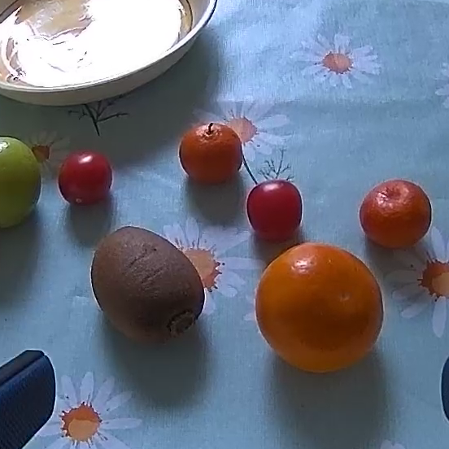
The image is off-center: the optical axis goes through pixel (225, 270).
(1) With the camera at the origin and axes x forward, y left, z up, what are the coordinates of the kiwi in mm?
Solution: (284, 45, -35)
